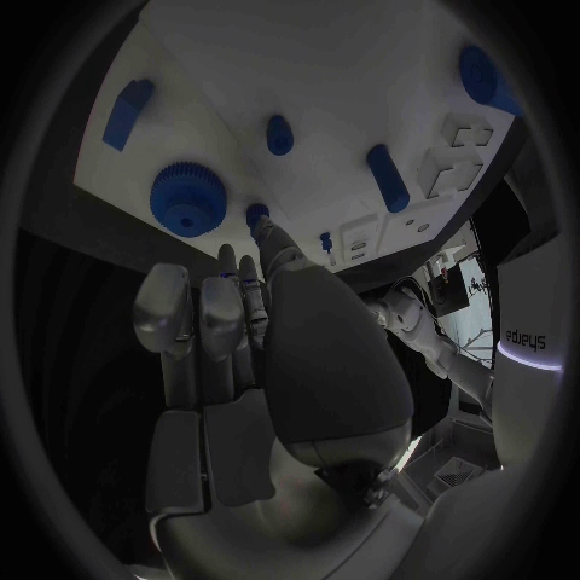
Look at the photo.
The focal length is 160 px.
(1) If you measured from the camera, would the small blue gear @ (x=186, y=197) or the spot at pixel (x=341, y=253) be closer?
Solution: The small blue gear @ (x=186, y=197)
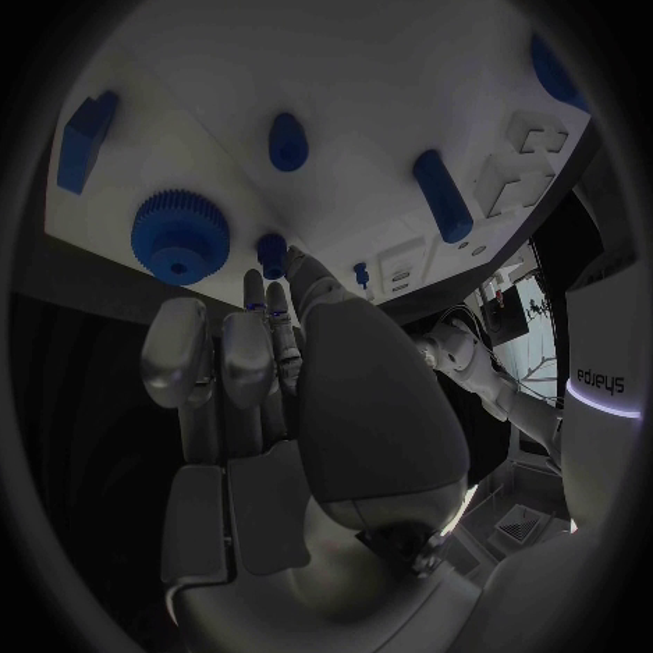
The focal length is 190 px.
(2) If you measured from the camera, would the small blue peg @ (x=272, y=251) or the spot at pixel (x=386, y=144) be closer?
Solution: The spot at pixel (x=386, y=144)
